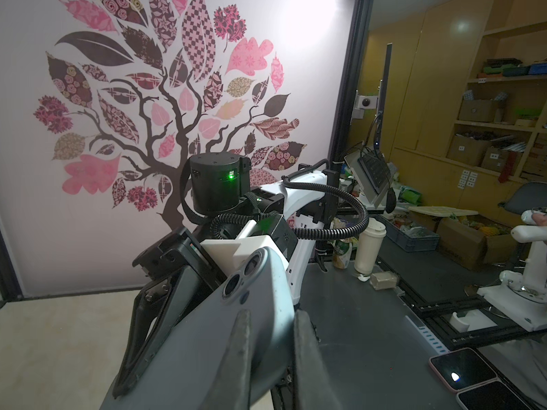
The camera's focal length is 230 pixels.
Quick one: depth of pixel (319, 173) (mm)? 506 mm.
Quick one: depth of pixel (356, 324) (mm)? 696 mm.
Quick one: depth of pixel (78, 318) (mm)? 628 mm.
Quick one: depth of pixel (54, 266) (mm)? 717 mm.
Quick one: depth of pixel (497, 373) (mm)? 602 mm.
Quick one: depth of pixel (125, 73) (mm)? 578 mm.
